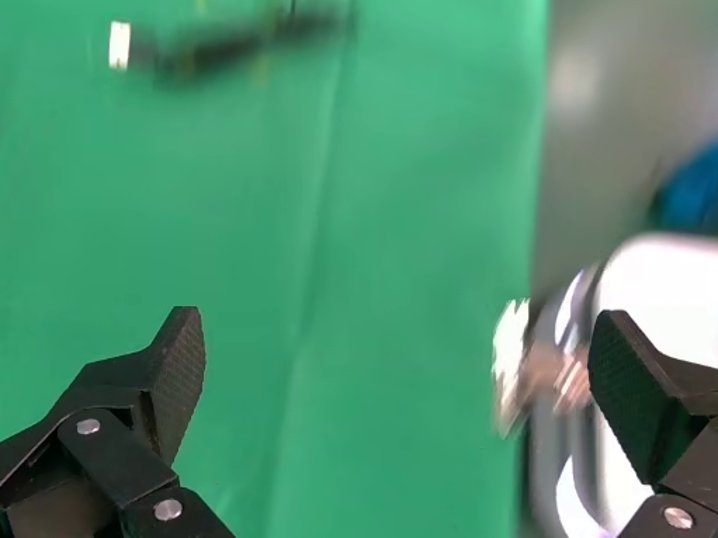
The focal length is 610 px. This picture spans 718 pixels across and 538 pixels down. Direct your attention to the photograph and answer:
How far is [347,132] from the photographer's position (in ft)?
1.57

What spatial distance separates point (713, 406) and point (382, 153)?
38.3 cm

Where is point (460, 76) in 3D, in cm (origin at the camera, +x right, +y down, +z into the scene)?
(8.5, -16.1, 51.7)

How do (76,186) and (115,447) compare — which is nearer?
(115,447)

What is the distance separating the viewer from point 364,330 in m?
0.42

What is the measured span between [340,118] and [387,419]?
235 mm

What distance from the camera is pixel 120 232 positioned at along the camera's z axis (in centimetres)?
42.9

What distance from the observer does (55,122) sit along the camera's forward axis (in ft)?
1.49

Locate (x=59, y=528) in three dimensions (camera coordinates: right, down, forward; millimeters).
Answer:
(-50, 44, 101)

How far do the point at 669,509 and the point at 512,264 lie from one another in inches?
14.95

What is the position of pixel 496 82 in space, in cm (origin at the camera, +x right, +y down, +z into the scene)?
(11.6, -15.8, 52.0)

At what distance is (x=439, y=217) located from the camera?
1.516 feet

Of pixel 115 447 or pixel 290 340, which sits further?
pixel 290 340

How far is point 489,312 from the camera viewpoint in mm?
440

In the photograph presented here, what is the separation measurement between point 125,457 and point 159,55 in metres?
0.45

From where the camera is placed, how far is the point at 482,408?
1.355 ft

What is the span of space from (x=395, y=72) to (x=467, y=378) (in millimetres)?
258

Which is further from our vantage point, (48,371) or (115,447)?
(48,371)

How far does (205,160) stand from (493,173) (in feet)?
0.73

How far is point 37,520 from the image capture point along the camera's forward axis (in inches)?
3.82

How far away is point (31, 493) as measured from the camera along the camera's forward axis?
96 mm
